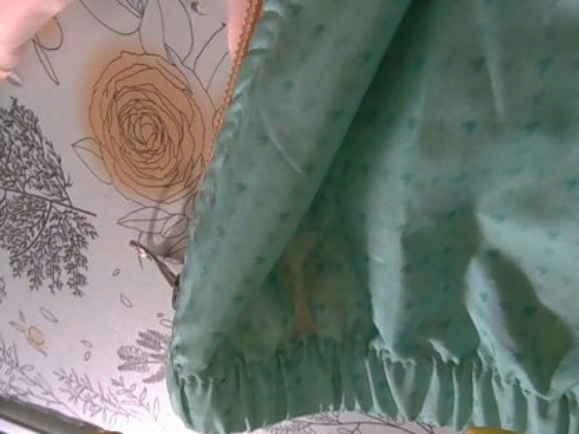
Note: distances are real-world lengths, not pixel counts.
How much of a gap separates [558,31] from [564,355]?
60 mm

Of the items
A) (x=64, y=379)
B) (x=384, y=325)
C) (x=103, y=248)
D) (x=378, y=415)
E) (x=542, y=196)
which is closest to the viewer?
(x=542, y=196)

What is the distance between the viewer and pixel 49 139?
0.157 m

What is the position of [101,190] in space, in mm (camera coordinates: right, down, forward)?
(-54, -7, 155)

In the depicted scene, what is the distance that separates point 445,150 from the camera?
0.097 m

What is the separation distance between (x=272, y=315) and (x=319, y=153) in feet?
0.135

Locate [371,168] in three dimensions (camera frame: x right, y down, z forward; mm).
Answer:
(16, -9, 103)

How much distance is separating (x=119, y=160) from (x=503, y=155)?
0.326 feet

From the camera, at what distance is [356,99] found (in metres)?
0.094

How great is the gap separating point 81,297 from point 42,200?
0.033 meters

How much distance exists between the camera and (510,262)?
4.00 inches

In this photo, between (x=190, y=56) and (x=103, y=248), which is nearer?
(x=190, y=56)

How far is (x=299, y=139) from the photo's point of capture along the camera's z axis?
0.315 feet

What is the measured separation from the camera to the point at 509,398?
114 millimetres

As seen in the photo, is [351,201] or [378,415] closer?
[351,201]

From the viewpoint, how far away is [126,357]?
0.175 metres

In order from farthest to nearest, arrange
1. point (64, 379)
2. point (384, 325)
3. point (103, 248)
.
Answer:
point (64, 379) → point (103, 248) → point (384, 325)

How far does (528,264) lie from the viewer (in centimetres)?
10.0

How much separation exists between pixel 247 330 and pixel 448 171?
5.4 cm

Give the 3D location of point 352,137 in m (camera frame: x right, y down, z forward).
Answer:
(0.012, -0.015, 0.103)

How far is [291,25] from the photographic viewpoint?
0.303ft

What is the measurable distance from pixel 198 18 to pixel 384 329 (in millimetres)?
80

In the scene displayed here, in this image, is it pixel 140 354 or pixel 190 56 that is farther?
pixel 140 354
